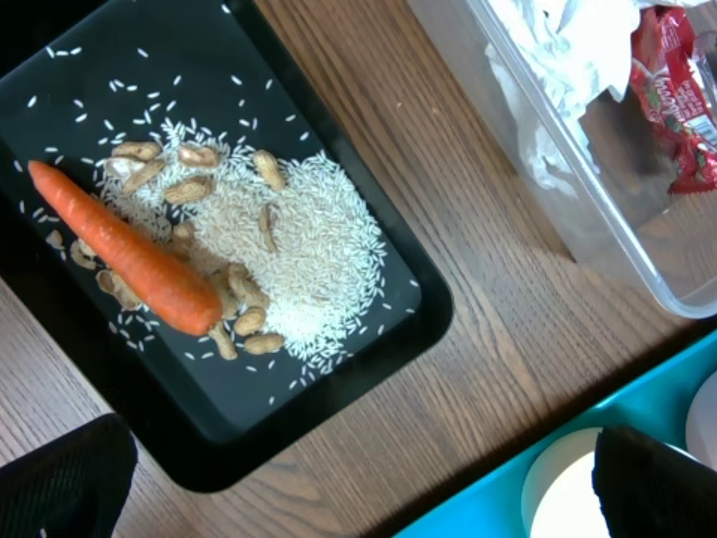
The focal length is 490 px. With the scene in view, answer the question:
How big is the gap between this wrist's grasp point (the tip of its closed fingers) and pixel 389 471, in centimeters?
24.7

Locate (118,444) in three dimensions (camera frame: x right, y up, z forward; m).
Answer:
(-0.045, -0.033, 0.091)

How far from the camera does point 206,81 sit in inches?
11.03

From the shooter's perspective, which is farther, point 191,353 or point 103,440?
point 191,353

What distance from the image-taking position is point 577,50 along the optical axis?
0.255 meters

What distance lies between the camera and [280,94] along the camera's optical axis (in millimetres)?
283

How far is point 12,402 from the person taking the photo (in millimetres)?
302

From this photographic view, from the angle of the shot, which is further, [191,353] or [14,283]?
[191,353]

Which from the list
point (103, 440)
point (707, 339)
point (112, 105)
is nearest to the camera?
point (103, 440)

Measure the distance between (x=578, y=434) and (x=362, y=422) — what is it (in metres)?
0.140

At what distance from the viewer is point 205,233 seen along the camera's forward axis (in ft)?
0.941

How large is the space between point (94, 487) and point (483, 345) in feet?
0.859

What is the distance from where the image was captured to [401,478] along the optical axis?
321mm

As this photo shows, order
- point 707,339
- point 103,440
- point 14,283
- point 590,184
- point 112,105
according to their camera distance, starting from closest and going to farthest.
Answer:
1. point 103,440
2. point 590,184
3. point 14,283
4. point 112,105
5. point 707,339

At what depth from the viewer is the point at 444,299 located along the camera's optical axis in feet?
0.937

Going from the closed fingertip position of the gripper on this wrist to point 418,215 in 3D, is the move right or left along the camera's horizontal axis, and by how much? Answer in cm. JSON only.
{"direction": "right", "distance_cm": 3.7}

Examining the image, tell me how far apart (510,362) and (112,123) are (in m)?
0.283

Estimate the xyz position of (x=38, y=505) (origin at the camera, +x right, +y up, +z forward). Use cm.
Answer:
(-4.5, -3.4, 6.9)

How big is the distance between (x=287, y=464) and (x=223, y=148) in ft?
0.664

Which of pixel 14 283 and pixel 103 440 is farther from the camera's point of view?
pixel 14 283

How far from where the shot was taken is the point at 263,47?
0.903 ft

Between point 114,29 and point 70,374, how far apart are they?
0.207 m

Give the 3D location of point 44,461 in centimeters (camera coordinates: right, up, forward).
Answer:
(-4.7, -2.9, 7.2)

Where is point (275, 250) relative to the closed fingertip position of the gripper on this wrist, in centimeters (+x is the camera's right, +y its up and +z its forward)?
(-5.0, 4.5, 19.5)

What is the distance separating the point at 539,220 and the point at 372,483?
20.3 cm

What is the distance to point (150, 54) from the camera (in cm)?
27.7

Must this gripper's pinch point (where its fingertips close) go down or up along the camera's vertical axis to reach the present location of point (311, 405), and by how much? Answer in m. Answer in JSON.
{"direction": "down", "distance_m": 0.050}
